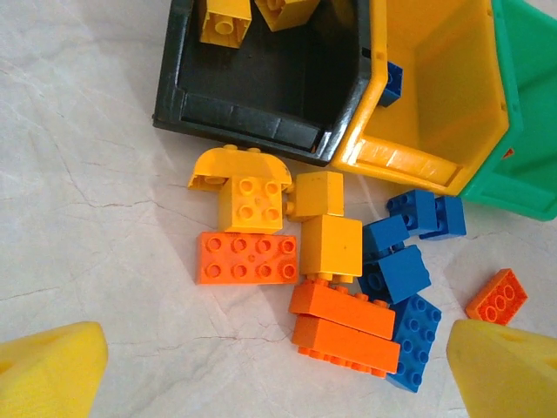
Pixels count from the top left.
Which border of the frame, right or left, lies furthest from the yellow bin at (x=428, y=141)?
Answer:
left
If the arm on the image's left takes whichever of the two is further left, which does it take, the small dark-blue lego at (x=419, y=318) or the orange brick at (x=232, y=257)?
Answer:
the orange brick
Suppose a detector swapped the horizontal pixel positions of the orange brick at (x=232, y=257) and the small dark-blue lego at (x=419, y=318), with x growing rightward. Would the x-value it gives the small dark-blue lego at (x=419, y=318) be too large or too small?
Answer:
too small
